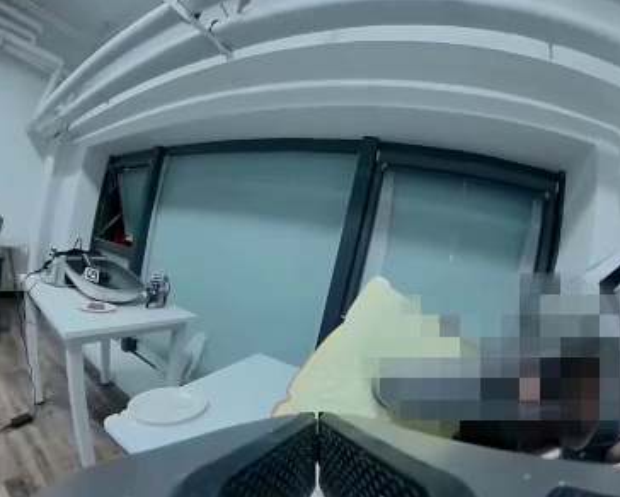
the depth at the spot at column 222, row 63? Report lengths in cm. 116.1 cm
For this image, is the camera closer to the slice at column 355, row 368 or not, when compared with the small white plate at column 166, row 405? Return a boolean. true
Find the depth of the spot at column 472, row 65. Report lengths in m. 0.789 m
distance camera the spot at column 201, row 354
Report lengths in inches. 61.2 in
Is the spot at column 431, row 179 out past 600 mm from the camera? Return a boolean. true
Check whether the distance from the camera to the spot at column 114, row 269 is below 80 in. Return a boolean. true
